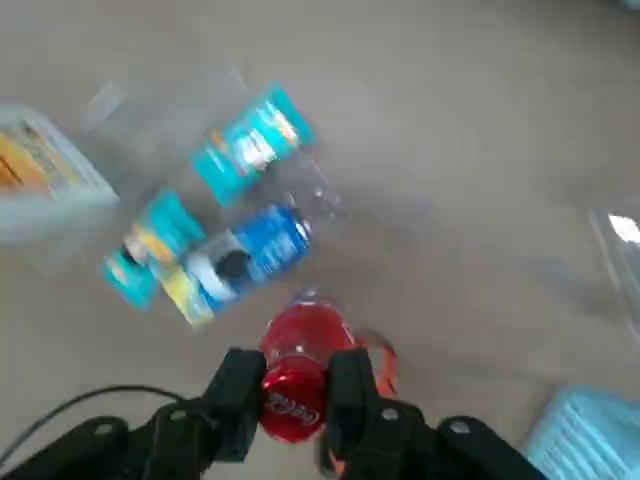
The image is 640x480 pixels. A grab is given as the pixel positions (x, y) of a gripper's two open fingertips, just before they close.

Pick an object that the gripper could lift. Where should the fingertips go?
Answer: [[230, 119], [274, 176]]

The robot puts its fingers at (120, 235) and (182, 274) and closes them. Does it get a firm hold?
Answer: Yes

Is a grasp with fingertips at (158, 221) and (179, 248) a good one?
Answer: No

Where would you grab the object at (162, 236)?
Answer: [[133, 223], [184, 268]]

